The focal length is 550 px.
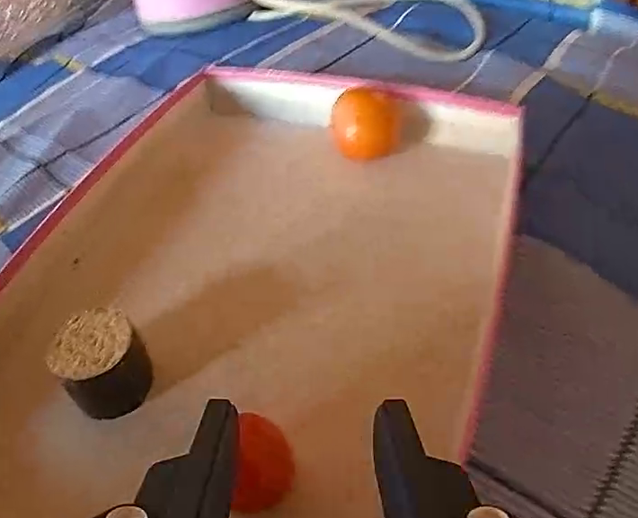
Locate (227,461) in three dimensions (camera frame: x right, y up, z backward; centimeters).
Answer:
(-1.7, -3.8, -9.8)

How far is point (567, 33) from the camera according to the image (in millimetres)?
379

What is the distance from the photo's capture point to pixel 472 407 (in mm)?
153

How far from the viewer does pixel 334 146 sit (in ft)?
0.974

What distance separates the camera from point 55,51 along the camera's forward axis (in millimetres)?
507

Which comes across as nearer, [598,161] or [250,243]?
[250,243]

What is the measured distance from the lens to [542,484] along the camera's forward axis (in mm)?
161

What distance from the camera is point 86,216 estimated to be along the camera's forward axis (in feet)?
0.827

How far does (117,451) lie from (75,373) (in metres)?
0.033

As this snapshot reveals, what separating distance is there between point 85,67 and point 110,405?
0.375m

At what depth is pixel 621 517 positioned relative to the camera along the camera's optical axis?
0.484 feet

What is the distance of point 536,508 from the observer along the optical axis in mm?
155

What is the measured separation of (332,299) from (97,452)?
110 millimetres

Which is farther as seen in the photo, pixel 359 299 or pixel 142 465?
pixel 359 299

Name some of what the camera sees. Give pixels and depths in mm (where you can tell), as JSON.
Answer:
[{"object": "red fruit", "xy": [261, 460], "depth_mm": 154}, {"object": "dark cut cylinder", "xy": [102, 360], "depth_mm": 176}, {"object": "orange", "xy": [365, 124], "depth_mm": 271}, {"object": "pink-rimmed white tray", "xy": [502, 216]}]

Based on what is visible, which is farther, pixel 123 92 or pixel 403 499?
pixel 123 92

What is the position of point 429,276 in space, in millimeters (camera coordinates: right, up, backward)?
(46, -7, -227)

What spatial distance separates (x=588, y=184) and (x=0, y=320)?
0.291m
